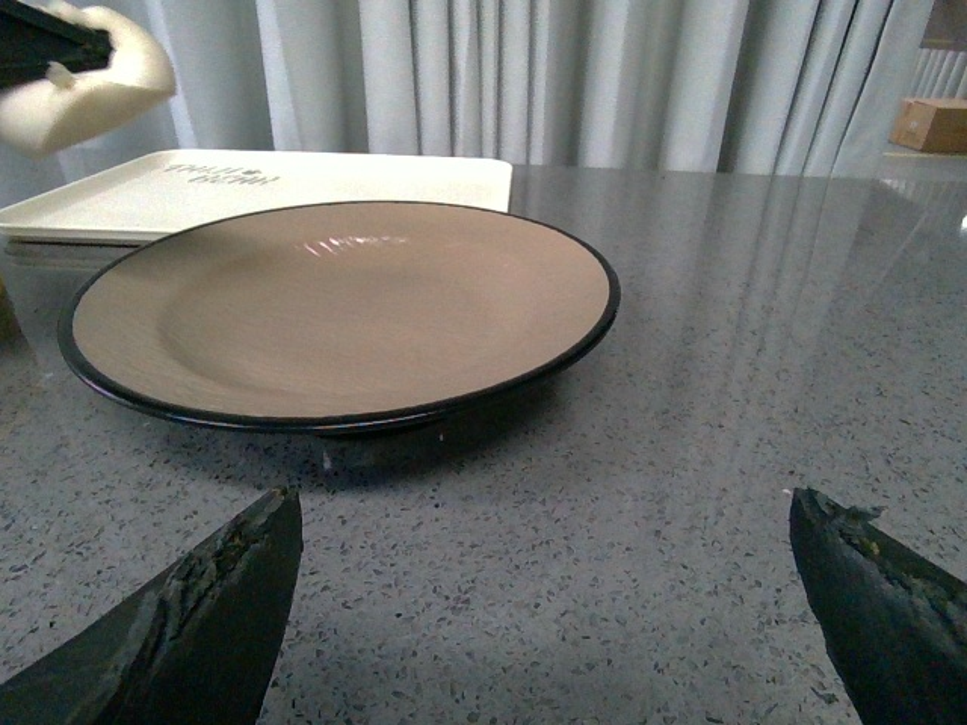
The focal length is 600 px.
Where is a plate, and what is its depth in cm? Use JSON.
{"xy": [348, 310], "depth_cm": 29.4}
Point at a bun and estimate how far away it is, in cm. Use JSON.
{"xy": [83, 91], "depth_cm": 23.7}
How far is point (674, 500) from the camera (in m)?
0.209
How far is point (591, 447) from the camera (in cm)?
23.5
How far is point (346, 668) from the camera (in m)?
0.153
